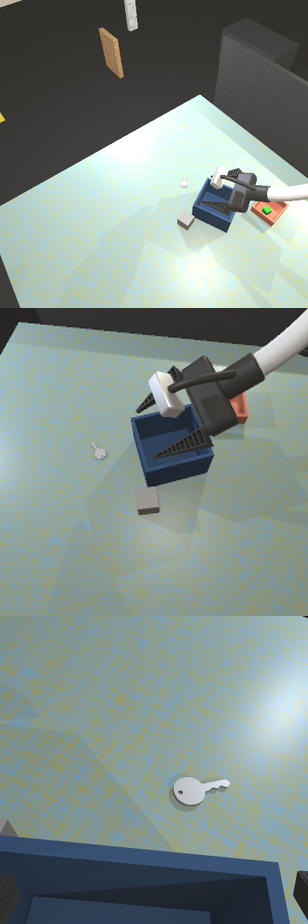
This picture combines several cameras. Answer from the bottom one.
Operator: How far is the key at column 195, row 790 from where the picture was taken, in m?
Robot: 0.252 m
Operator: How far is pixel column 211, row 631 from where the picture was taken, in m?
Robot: 0.400 m
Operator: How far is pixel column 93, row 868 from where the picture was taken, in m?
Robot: 0.134 m
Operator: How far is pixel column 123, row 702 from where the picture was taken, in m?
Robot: 0.306 m
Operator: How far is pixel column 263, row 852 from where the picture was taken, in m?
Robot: 0.233 m
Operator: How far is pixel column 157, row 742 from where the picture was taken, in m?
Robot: 0.281 m
